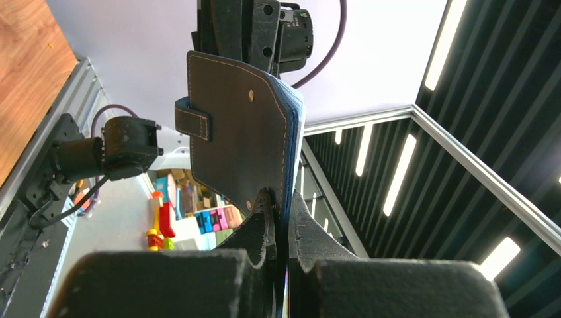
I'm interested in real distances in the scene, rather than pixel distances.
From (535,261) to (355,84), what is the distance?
6.343 ft

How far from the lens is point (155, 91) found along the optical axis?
72.5 centimetres

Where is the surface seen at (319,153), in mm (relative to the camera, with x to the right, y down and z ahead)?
(531, -135, 4554)

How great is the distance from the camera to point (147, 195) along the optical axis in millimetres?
861

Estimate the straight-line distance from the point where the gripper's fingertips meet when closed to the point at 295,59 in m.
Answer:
0.245

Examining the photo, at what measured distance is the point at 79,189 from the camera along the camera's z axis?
48.7cm

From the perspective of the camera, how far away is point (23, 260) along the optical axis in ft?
1.104

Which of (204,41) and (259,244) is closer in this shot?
(259,244)

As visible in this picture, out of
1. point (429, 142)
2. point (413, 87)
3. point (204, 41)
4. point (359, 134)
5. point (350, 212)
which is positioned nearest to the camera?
point (204, 41)

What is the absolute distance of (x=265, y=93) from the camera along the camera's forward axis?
4.90 inches

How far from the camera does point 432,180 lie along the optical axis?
265.8 cm

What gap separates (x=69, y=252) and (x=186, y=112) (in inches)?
15.51

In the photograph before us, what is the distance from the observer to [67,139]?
18.50 inches

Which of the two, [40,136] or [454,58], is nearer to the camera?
[40,136]

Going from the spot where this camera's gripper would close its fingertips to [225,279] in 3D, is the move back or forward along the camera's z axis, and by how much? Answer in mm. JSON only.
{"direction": "back", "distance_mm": 118}

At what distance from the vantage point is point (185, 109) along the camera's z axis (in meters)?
0.189

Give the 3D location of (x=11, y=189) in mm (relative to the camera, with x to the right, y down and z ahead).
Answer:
(-334, 34, 345)

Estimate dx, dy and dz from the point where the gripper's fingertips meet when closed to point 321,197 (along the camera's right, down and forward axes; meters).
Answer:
(0.517, 0.504, 4.024)

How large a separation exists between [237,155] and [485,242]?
272.5 centimetres

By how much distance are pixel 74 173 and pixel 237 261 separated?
1.665 ft

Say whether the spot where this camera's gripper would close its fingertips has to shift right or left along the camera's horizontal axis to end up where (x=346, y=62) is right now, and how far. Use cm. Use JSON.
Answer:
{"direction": "right", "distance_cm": 17.1}

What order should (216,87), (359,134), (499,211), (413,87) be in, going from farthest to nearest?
(359,134), (499,211), (413,87), (216,87)

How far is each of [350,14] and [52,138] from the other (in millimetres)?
676

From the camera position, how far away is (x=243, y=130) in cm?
15.0

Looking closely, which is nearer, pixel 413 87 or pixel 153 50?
pixel 153 50

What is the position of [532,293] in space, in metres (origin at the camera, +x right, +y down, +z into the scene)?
(1.629, 0.871, 1.871)

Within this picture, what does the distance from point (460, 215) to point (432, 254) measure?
632 millimetres
